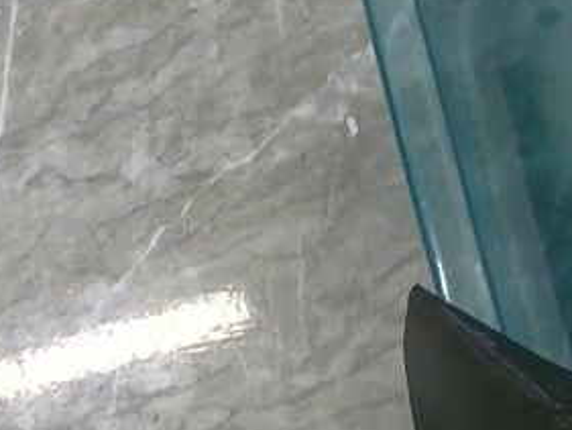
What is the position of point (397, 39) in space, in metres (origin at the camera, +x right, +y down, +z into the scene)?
(0.030, -0.048, 0.224)

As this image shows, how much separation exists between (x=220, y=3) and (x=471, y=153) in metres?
0.118

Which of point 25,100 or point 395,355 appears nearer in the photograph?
point 395,355

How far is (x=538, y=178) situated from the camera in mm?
290

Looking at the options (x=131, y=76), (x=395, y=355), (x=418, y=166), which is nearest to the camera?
(x=418, y=166)

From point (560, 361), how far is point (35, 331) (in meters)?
0.198

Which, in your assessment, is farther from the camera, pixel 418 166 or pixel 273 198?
pixel 273 198

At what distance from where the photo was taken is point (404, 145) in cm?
21.8

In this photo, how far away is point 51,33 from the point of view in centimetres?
34.2

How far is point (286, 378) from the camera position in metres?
0.295

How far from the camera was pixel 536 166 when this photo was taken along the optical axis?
0.291 metres

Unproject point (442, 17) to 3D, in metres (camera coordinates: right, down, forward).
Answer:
(0.058, -0.074, 0.307)

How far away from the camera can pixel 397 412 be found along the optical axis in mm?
285

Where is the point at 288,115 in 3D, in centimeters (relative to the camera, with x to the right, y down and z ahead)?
(0.0, -3.9, 31.3)

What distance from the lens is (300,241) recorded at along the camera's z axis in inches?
11.93

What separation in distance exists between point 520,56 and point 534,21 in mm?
14

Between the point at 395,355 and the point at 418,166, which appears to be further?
the point at 395,355

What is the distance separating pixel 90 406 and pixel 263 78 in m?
0.146

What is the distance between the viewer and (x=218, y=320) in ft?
0.999

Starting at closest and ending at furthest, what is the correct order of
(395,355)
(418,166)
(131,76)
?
(418,166)
(395,355)
(131,76)

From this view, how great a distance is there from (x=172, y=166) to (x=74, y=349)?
8.4cm

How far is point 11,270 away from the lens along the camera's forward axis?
0.327m

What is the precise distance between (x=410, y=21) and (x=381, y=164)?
85mm
